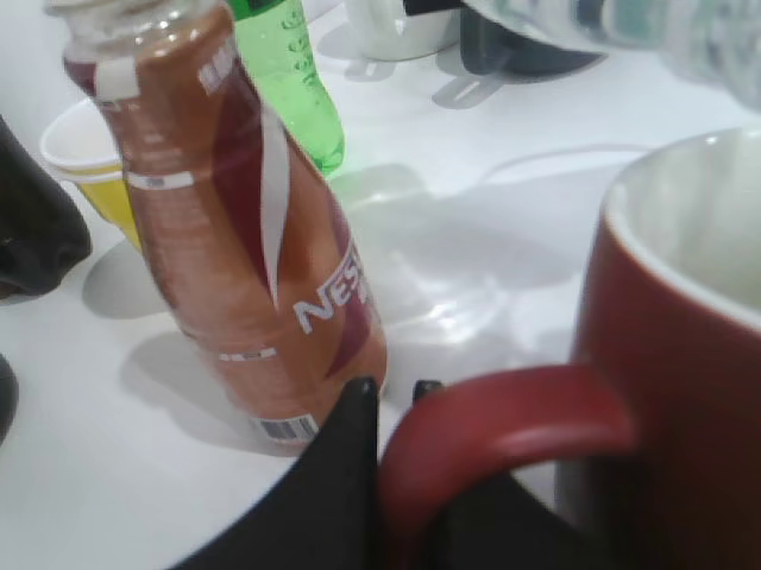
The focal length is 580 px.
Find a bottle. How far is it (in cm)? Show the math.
Position in the image: (250, 249)
Opposite edges: (140, 238), (311, 163)
Apparent size = sqrt((311 - 140)^2 + (238 - 163)^2) = 187 px
Actual size ≈ 4.7 cm
Distance = focal length * actual size / apparent size = 580 * 4.7 / 187 = 14.6 cm
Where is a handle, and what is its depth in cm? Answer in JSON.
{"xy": [484, 426], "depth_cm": 7.2}
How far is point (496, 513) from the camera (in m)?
0.072
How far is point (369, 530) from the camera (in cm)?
7.6
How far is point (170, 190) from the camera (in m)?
0.133
